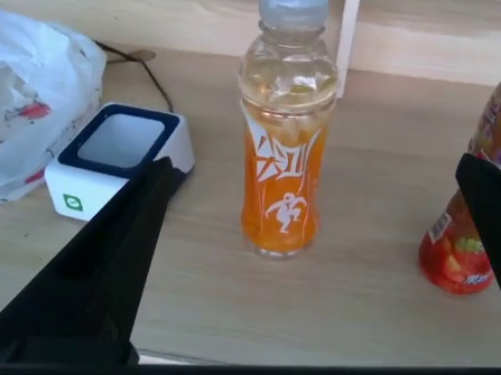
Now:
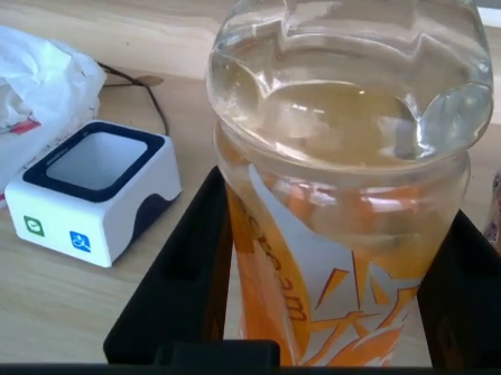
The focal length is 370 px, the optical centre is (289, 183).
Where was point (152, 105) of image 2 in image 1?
[151, 81]
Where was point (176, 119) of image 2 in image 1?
[176, 94]
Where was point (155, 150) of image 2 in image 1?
[172, 129]
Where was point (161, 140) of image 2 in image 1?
[176, 119]
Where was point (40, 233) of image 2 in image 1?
[79, 208]
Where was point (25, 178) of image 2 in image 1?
[60, 160]
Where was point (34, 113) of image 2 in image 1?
[39, 95]
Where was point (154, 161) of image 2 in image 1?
[172, 139]
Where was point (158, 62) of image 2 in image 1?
[149, 36]
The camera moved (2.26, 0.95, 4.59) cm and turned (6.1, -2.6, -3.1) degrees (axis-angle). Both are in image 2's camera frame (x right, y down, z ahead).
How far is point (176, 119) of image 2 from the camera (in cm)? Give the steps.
Same point in image 1: (176, 94)
Lens distortion: small
With the camera's turn undone = (176, 94) rotated by (-6.1, 2.6, 3.1) degrees = (200, 130)
Parallax in x = 200 - 176 = 24 px
Pixels from centre = 200 - 289 = -89 px
Depth = (focal length * move right - pixels from centre * move ahead) / parallax = (370 * 2.26 - (-89) * 4.59) / 24 = (836.2 - (-408.51)) / 24 = 1244.71 / 24 = 51.9 cm
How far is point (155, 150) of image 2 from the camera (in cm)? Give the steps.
Same point in image 1: (172, 129)
Lens distortion: small
With the camera's turn undone = (172, 129) rotated by (-6.1, 2.6, 3.1) degrees = (193, 164)
Parallax in x = 193 - 155 = 38 px
Pixels from centre = 193 - 289 = -96 px
Depth = (focal length * move right - pixels from centre * move ahead) / parallax = (370 * 2.26 - (-96) * 4.59) / 38 = (836.2 - (-440.64)) / 38 = 1276.84 / 38 = 33.6 cm
